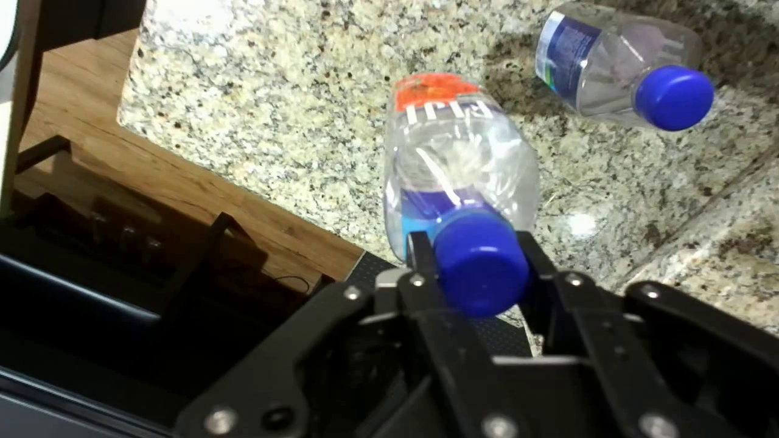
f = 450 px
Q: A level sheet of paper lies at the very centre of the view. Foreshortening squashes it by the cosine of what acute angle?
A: 31 deg.
